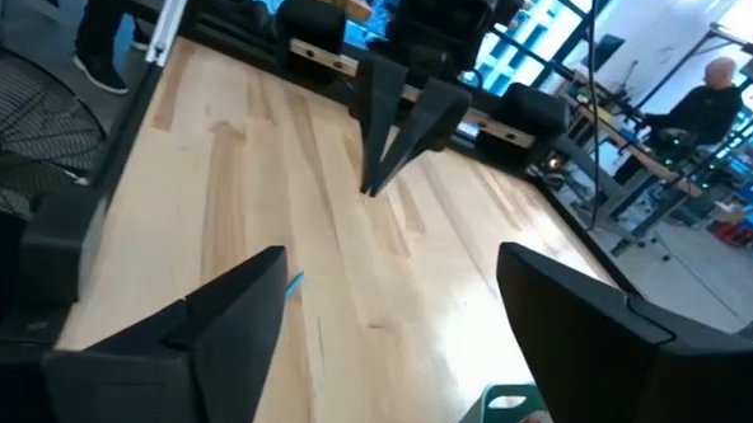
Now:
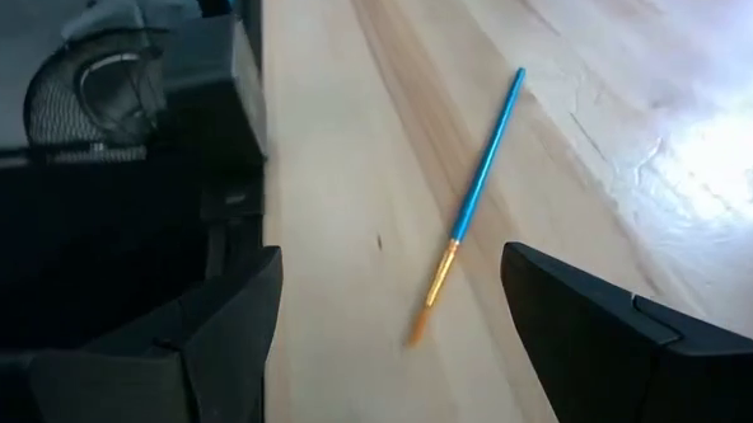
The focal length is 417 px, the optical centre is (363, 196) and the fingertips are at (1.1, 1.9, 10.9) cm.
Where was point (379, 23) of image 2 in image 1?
[222, 196]
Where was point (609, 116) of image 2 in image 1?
[341, 326]
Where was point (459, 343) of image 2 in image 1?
out of view
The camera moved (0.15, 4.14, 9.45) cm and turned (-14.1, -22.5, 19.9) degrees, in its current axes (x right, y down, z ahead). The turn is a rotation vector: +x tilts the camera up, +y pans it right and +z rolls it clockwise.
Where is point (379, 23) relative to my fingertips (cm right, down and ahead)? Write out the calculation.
Match in image 1: (222, 196)
Lens distortion: small
With the camera's turn undone = (222, 196) rotated by (14.1, 22.5, -19.9) degrees = (378, 114)
Parallax in y = 114 - 23 = 91 px
Pixels from centre = 114 - 196 = -82 px
Depth = (focal length * move down - pixels from centre * move ahead) / parallax = (417 * 4.14 - (-82) * 9.45) / 91 = (1726.38 - (-774.9)) / 91 = 2501.28 / 91 = 27.5 cm
Right of the camera = (x - centre x) * depth / focal length = (379 - 363) * 27.5 / 417 = 1.1 cm
Down from the camera = (y - centre y) * depth / focal length = (23 - 196) * 27.5 / 417 = -11.4 cm
Offset = (right, down, depth) - fingertips = (1.1, -11.4, 27.5) - (1.1, 1.9, 10.9) = (0.0, -13.3, 16.6) cm
Between the fingers? no
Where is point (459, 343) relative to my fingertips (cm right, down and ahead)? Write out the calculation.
Match in image 1: out of view, so can't triangulate
Depth: about 12.9 cm
Right of the camera = (x - centre x) * depth / focal length = (459 - 363) * 12.9 / 417 = 3.0 cm
Down from the camera = (y - centre y) * depth / focal length = (343 - 196) * 12.9 / 417 = 4.5 cm
Offset = (right, down, depth) - fingertips = (3.0, 4.5, 12.9) - (1.1, 1.9, 10.9) = (1.9, 2.6, 2.0) cm
Between the fingers? no
